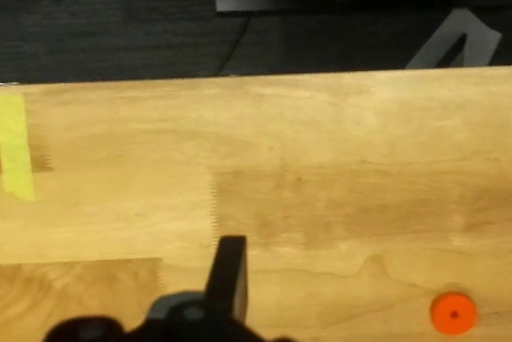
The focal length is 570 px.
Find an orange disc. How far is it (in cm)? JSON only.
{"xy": [454, 310], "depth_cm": 49.0}
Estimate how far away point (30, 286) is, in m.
0.503
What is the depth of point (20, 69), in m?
1.268
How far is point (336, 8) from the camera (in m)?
1.216
